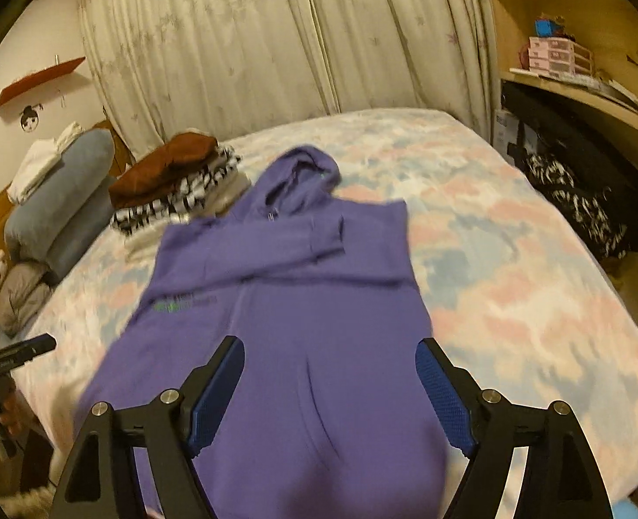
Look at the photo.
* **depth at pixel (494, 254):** 385 millimeters.
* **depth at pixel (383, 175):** 684 millimeters.
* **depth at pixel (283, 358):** 328 millimeters.
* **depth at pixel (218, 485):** 210 millimeters.
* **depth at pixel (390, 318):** 341 millimeters.
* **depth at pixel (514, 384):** 233 millimeters.
